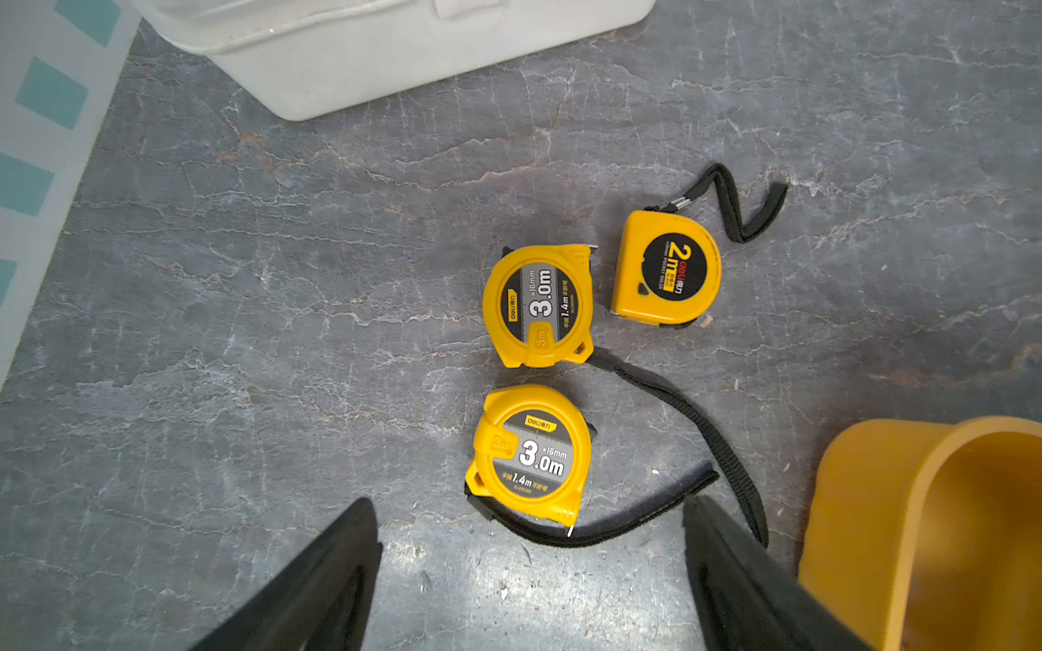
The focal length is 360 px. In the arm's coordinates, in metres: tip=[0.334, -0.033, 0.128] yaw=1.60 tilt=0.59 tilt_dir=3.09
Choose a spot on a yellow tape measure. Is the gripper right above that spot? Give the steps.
Yellow tape measure: pixel (529, 466)
Going straight down, the gripper lands at: (518, 447)
Gap right in the image ≈ 0.006 m
Gap up in the image ≈ -0.008 m
Image right, in the arm's axes = (cos(yaw), sin(yaw)) = (cos(1.60), sin(1.60)) = (-0.029, 1.000)
Image up, in the arm's axes = (-sin(yaw), cos(yaw)) = (-1.000, -0.029)
Move = gap right * image right + gap up * image up = 0.006 * (-0.029, 1.000) + (-0.008) * (-1.000, -0.029) = (0.008, 0.006) m
Goal = tip + move = (0.334, -0.033) + (0.008, 0.006) = (0.342, -0.027) m
Distance to move = sqrt(0.008^2 + 0.006^2) = 0.010 m
Lined up (within 0.02 m)? 0.010 < 0.02, so yes
